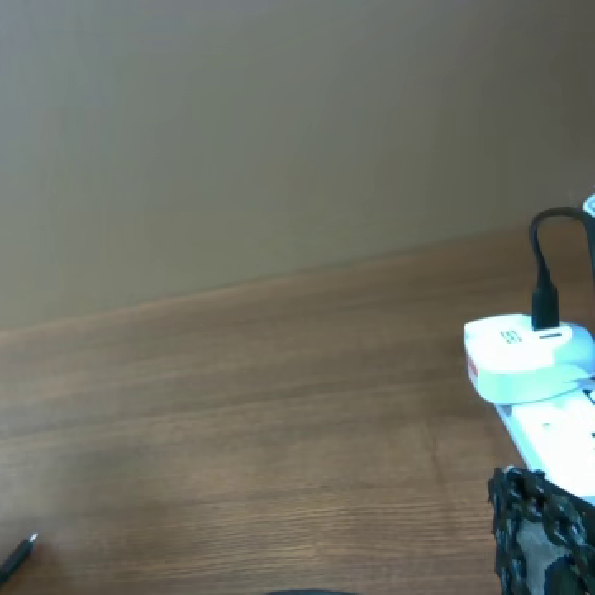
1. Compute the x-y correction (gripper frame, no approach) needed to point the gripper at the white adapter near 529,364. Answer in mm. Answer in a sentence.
To center the white adapter near 529,364 on the tool axis, the gripper moves 168 millimeters right and 95 millimeters down.
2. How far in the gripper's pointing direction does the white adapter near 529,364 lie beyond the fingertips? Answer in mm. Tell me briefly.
Roughly 197 millimeters.
